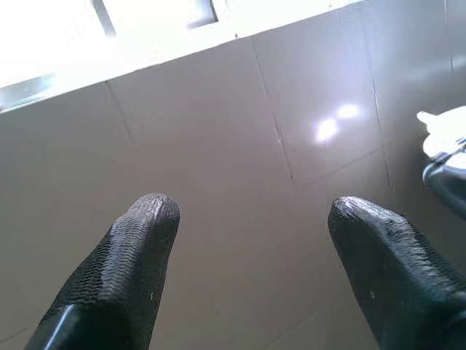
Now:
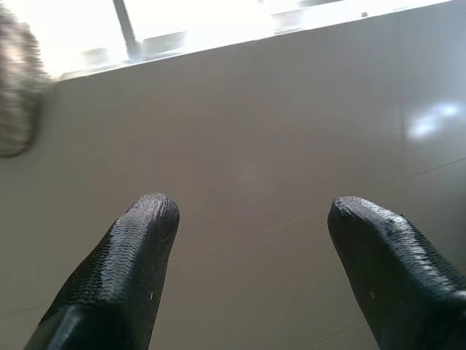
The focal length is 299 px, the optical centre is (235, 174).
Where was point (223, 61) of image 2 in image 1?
[96, 102]
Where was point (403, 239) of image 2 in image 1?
on the gripper
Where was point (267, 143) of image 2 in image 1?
[161, 169]
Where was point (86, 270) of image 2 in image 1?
on the gripper
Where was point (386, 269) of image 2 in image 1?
on the gripper
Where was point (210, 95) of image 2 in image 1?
[89, 136]
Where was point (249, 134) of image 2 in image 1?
[140, 165]
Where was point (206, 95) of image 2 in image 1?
[86, 137]
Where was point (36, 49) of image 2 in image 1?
out of view
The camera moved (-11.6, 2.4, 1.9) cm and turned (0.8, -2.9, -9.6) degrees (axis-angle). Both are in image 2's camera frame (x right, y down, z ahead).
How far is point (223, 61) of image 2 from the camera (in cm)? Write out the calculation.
In image 1: (96, 102)
Lens distortion: small
Without the rotation = (96, 102) rotated by (-0.8, 2.9, 9.6) degrees = (128, 87)
Parallax in x = 128 - 223 = -95 px
Pixels from centre = 128 - 235 = -107 px
Depth = (focal length * move right - pixels from centre * move ahead) / parallax = (299 * (-11.6) - (-107) * 1.9) / (-95) = (-3468.4 - (-203.3)) / (-95) = -3265.1 / (-95) = 34.4 cm
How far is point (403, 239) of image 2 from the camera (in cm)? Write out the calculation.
In image 1: it moves with the camera, so can't triangulate
Depth by eye: about 6.9 cm
